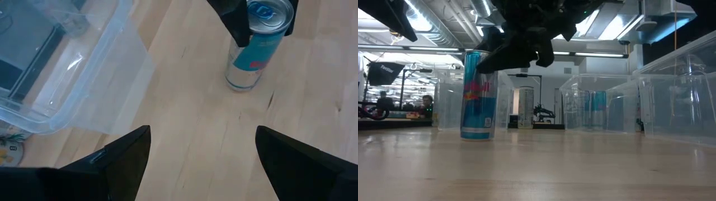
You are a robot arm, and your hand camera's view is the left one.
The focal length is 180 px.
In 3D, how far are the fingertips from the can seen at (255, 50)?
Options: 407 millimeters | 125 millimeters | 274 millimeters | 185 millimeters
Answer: 125 millimeters
